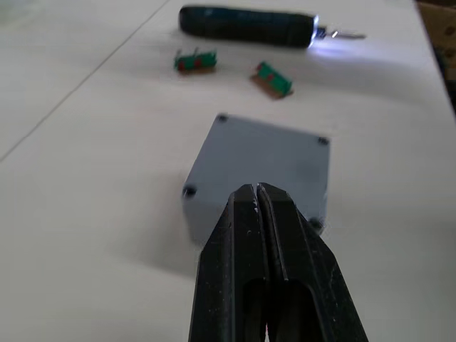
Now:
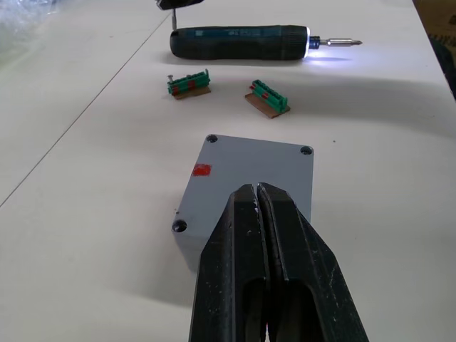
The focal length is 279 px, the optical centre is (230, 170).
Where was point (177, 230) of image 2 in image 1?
[186, 193]
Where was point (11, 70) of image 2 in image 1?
[11, 31]
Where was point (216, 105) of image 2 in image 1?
[221, 84]
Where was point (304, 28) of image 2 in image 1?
[311, 18]
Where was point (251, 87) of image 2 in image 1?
[256, 68]
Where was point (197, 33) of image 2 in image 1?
[206, 12]
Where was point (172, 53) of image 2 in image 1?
[180, 28]
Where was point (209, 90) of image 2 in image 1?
[216, 69]
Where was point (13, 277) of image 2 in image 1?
[18, 231]
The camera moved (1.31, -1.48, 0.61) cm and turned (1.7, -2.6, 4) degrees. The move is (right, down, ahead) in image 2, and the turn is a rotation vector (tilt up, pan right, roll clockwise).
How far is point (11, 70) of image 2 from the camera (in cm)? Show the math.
Same point in image 1: (11, 31)
Lens distortion: too large to triangulate
Estimated depth ≈ 33.5 cm
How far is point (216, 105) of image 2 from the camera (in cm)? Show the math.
Same point in image 1: (221, 84)
Lens distortion: small
Without the rotation = (221, 84) rotated by (-1.7, 2.6, -4) degrees = (228, 93)
Shift in x = 228 - 216 = 12 px
Pixels from centre = 228 - 230 = -2 px
Depth = (focal length × move right - pixels from centre × move ahead) / shift = (279 × 1.31 - (-2) × 0.61) / 12 = (365.49 - (-1.22)) / 12 = 366.71 / 12 = 30.6 cm
